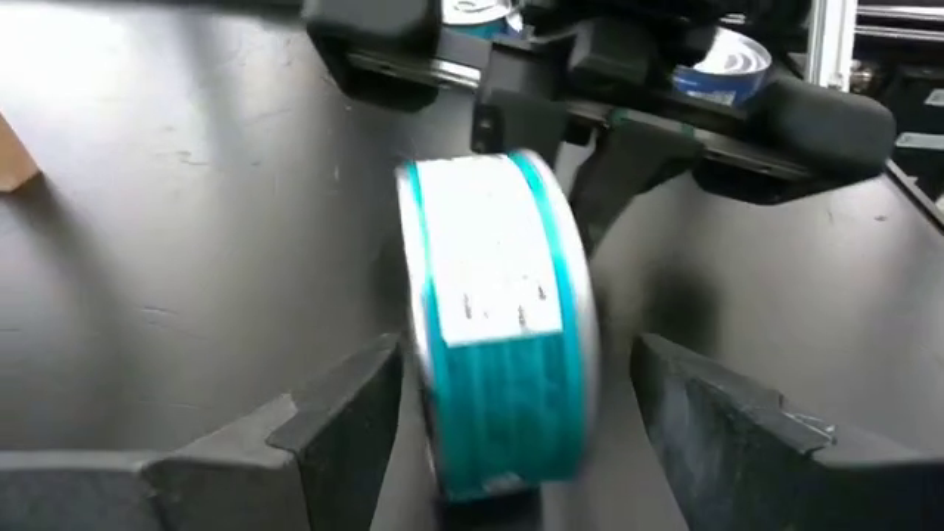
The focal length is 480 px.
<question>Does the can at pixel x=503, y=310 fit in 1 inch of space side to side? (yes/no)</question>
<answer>No</answer>
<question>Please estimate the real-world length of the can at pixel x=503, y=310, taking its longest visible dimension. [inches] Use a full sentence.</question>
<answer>The span of the can at pixel x=503, y=310 along its longest direction is 3.1 inches.</answer>
